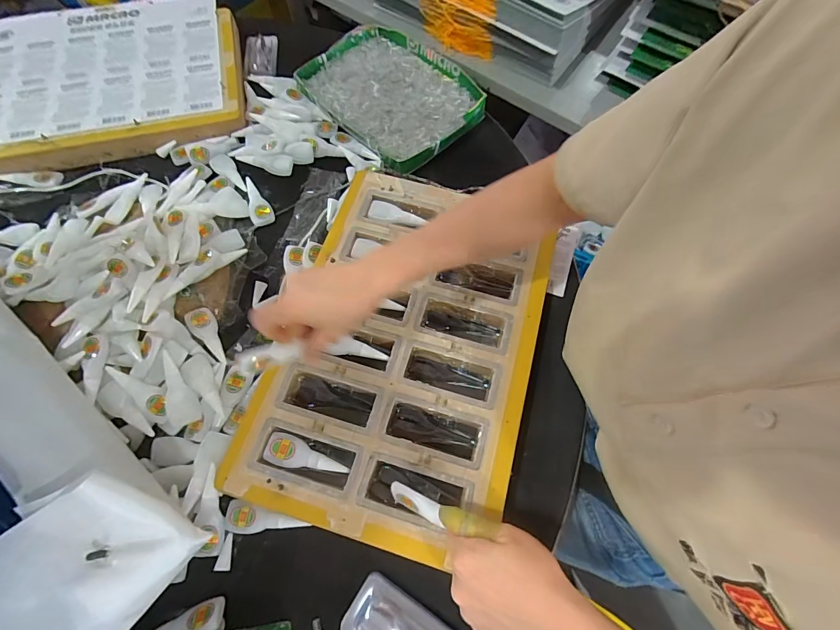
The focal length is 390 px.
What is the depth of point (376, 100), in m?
0.610
